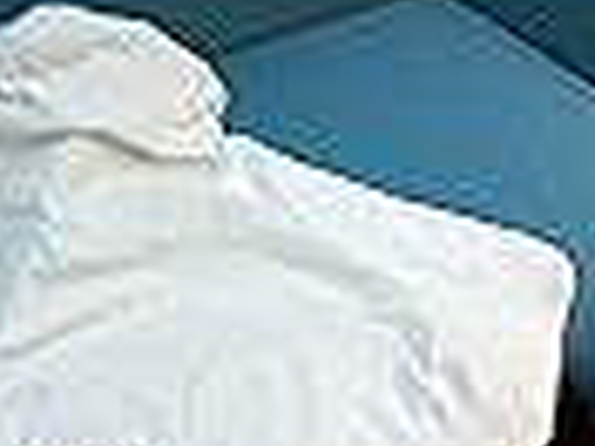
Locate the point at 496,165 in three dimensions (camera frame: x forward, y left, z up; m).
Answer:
(0.764, -0.230, 0.067)

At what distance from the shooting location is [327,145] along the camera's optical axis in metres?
0.641

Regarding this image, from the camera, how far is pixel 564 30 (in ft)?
3.227

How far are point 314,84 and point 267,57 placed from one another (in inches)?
2.40

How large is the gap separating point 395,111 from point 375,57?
9.2 cm

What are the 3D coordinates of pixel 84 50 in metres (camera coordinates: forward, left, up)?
(0.439, 0.160, 0.131)

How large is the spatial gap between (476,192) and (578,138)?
274mm

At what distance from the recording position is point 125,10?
18.81 inches

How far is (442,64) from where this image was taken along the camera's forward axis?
84.8cm

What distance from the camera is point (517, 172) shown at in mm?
775

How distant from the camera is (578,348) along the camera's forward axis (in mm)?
707

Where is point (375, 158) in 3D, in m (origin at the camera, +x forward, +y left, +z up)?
(0.664, -0.079, 0.068)

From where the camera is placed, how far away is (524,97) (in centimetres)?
89.5

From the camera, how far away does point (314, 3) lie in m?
0.718

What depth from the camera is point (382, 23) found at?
2.749 feet
